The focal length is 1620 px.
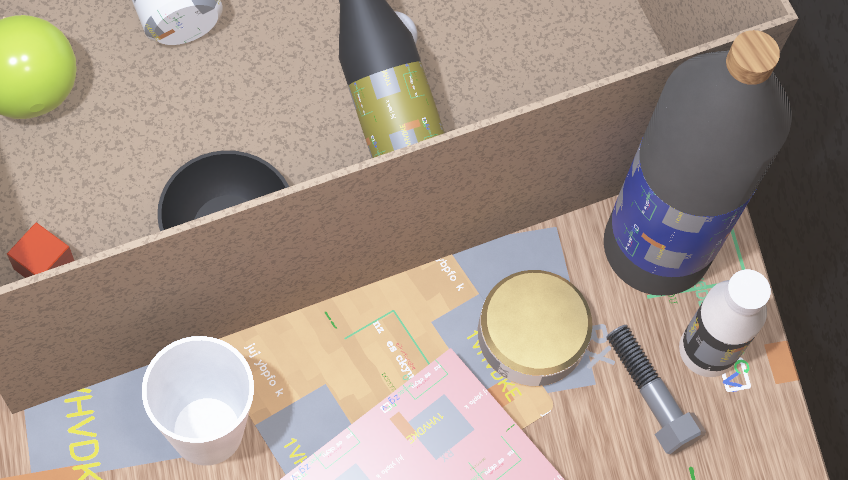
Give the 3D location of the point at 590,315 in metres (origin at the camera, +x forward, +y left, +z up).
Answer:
(1.227, -0.126, -0.057)

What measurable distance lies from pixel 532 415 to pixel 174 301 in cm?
28.9

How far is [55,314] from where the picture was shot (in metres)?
1.069

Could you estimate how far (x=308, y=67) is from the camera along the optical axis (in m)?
1.329

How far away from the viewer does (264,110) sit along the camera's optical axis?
131.1cm

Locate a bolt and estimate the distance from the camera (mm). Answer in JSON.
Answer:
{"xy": [656, 394], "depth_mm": 1215}

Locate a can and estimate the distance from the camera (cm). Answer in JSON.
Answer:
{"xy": [534, 327], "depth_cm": 121.7}

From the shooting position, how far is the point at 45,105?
4.119 ft

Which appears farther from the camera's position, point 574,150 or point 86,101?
point 86,101

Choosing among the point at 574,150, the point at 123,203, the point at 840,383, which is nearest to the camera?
the point at 574,150

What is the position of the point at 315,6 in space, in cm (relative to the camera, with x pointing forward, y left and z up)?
(135.2, 9.1, 19.5)

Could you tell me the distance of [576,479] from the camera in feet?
3.972

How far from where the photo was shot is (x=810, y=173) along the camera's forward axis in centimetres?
156.7

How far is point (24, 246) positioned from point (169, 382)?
0.538 ft

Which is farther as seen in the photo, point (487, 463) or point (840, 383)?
point (840, 383)

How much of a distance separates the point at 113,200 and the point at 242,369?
22.1cm

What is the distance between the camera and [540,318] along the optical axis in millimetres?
1220

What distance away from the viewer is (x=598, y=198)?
4.245ft

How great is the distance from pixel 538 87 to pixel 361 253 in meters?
0.242
